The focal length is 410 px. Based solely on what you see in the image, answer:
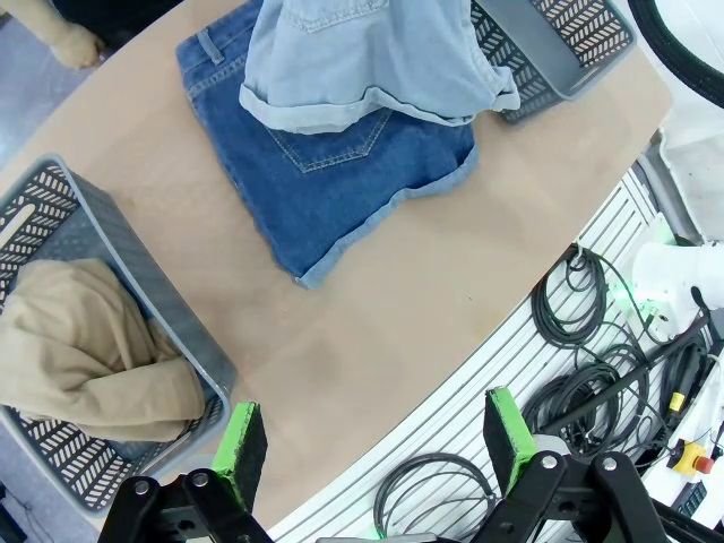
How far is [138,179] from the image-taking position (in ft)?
1.387

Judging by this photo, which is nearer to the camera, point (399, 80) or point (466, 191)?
point (399, 80)

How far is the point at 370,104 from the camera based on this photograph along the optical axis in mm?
365

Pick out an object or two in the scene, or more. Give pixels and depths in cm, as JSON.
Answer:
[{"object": "darker blue shorts", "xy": [330, 182], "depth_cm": 41.7}, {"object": "pale denim", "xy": [362, 58], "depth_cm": 31.2}]

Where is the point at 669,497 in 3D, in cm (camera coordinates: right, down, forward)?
(73.3, 53.5, 65.8)

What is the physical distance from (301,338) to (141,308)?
0.607ft

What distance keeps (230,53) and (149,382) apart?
356 mm

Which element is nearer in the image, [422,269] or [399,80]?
[399,80]

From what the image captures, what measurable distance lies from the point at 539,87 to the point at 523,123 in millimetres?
115

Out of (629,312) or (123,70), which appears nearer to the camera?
(123,70)

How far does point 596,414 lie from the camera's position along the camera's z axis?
26.04 inches

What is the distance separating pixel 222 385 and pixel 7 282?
33.5cm

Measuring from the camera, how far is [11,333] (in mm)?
263

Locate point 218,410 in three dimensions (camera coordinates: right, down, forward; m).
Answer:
(-0.131, 0.128, 0.349)

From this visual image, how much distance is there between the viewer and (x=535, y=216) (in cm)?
50.2

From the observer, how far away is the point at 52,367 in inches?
10.27

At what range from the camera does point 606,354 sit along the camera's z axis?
680 millimetres

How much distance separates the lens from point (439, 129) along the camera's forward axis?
40.5cm
